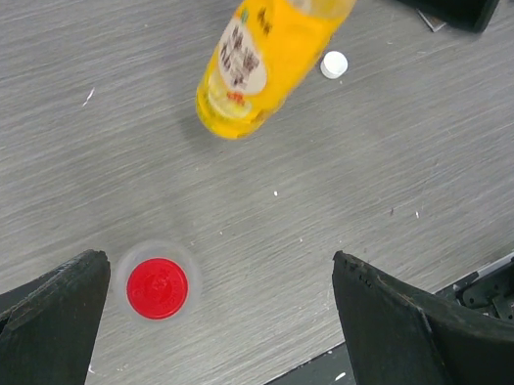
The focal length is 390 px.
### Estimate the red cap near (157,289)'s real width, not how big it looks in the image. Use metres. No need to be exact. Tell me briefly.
0.03 metres, roughly.

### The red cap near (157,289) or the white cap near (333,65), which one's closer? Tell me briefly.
The red cap, by the look of it.

